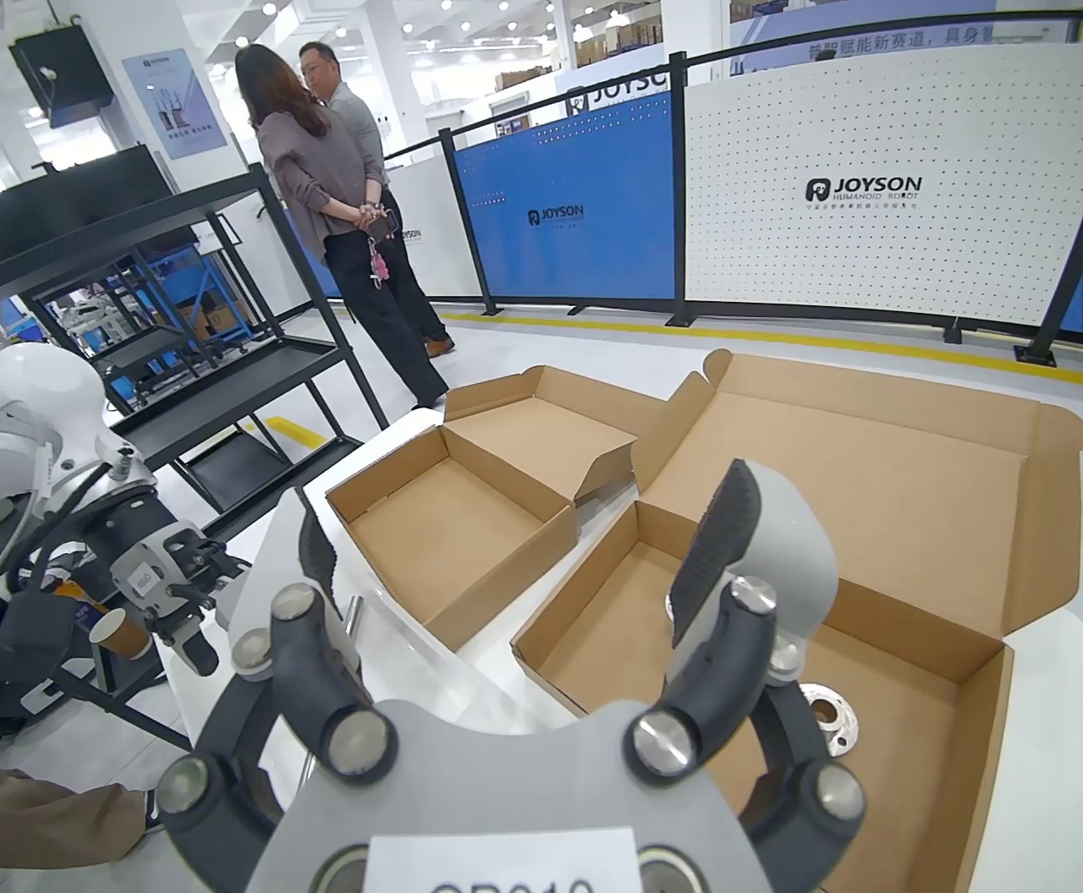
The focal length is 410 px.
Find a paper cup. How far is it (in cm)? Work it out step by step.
Position in the image: (114, 631)
Edges: (100, 619), (139, 656)
Size in pixels = √((139 − 100)² + (656 − 619)²) = 54 px
Real size ≈ 9.3 cm
Depth = focal length × real size ÷ size in pixels = 410 × 9.3 ÷ 54 = 70.6 cm
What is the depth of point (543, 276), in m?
2.484
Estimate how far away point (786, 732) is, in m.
0.070
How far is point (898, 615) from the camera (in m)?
0.304
